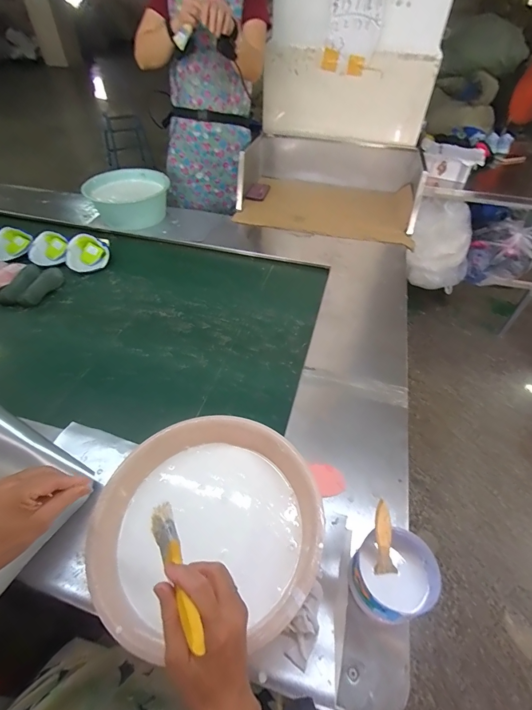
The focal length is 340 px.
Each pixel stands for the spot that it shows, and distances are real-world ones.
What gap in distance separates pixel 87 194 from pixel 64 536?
1273 millimetres

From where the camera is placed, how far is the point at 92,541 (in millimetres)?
449

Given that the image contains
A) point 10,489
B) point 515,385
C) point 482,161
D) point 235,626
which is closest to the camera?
point 235,626

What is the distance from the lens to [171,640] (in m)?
0.312

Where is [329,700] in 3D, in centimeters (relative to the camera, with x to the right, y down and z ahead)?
(7.9, 42.6, 42.0)

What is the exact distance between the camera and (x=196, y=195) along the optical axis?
1.516 meters

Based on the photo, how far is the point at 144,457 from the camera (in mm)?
529

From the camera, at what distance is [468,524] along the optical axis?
1291mm

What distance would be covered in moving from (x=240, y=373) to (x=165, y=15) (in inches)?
52.17

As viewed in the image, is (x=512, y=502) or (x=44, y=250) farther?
(x=512, y=502)

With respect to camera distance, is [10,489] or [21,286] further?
[21,286]

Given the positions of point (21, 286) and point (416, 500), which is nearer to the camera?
point (21, 286)

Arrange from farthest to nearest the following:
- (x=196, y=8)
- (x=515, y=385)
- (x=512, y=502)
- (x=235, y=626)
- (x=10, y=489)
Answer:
1. (x=515, y=385)
2. (x=512, y=502)
3. (x=196, y=8)
4. (x=10, y=489)
5. (x=235, y=626)

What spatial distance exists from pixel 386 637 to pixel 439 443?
1213mm

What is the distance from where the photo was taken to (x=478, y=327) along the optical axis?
2.192 metres

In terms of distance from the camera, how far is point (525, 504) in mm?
1359

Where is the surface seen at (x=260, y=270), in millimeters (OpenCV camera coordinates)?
(-19, -292, 1179)

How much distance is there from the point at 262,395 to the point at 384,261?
0.736 m

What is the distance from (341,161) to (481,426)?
141.5 cm

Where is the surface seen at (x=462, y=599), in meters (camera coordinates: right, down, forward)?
(0.651, 0.809, 1.126)

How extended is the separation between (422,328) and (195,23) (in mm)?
1777

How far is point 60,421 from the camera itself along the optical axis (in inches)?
30.56

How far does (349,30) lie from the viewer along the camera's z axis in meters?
1.282
